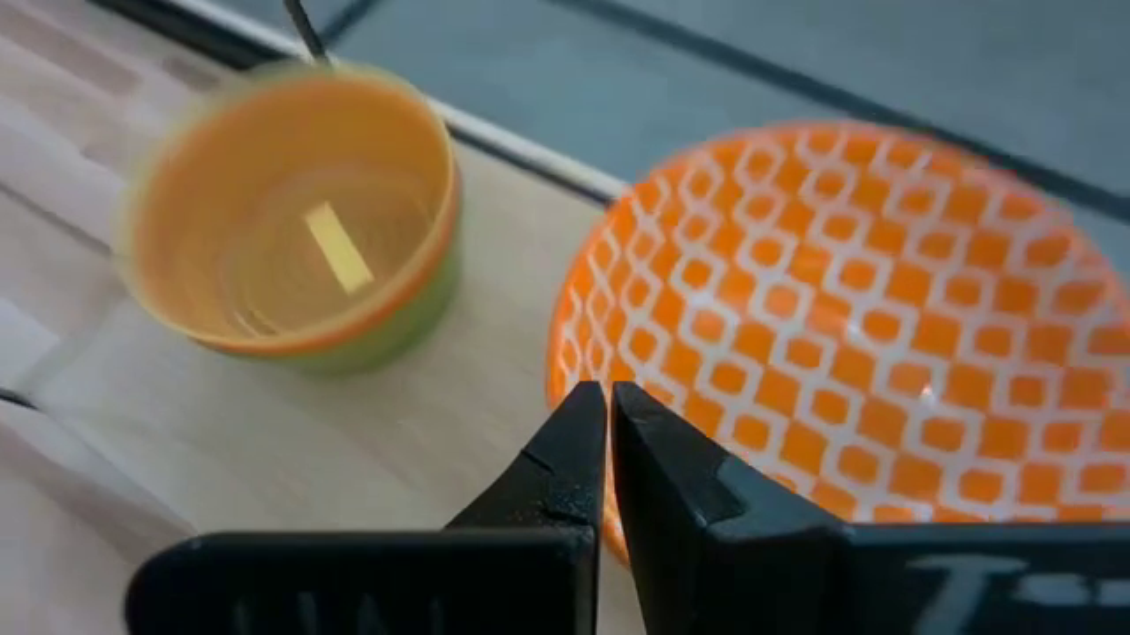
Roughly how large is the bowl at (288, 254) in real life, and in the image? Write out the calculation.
Actual size ≈ 11.8 cm
Opposite edges: (131, 197), (456, 231)
Size in the image = sqrt((456 - 131)^2 + (231 - 197)^2) = 327 px
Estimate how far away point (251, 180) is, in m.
0.234
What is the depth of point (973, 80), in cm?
134.3
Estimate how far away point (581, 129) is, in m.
1.352
